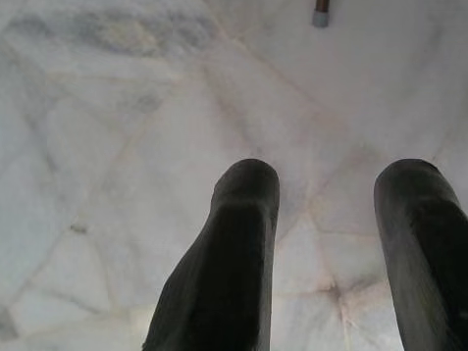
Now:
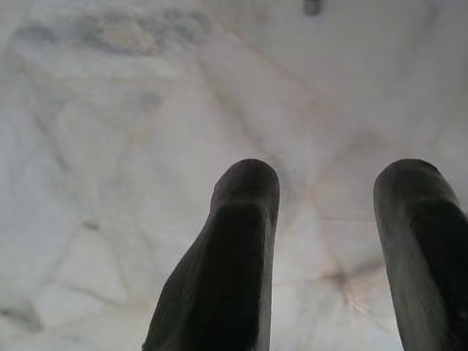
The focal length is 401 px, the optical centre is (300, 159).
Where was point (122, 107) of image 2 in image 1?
[118, 108]
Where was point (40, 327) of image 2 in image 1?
[15, 335]
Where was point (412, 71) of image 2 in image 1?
[416, 89]
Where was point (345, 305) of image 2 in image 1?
[339, 319]
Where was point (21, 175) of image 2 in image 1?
[5, 172]
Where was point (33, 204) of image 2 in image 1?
[17, 204]
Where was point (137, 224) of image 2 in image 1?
[128, 229]
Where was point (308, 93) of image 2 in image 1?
[311, 105]
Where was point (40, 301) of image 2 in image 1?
[17, 306]
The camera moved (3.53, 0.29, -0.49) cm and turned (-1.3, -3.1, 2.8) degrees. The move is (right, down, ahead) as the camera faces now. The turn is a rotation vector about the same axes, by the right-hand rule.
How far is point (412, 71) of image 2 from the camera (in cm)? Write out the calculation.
Same point in image 1: (416, 89)
Lens distortion: small
Without the rotation = (416, 89) rotated by (1.3, 3.1, -2.8) degrees = (437, 72)
Disparity in x = 437 - 412 = 25 px
Pixels from centre = 437 - 300 = 137 px
Depth = (focal length × move right - pixels from centre × move ahead) / disparity = (401 × 3.53 - 137 × (-0.49)) / 25 = (1415.53 - (-67.13)) / 25 = 1482.66 / 25 = 59.3 cm
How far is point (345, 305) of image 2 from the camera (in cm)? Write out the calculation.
Same point in image 1: (339, 319)
Lens distortion: small
Without the rotation = (339, 319) rotated by (1.3, 3.1, -2.8) degrees = (368, 307)
Disparity in x = 368 - 345 = 23 px
Pixels from centre = 368 - 300 = 68 px
Depth = (focal length × move right - pixels from centre × move ahead) / disparity = (401 × 3.53 - 68 × (-0.49)) / 23 = (1415.53 - (-33.32)) / 23 = 1448.85 / 23 = 63.0 cm
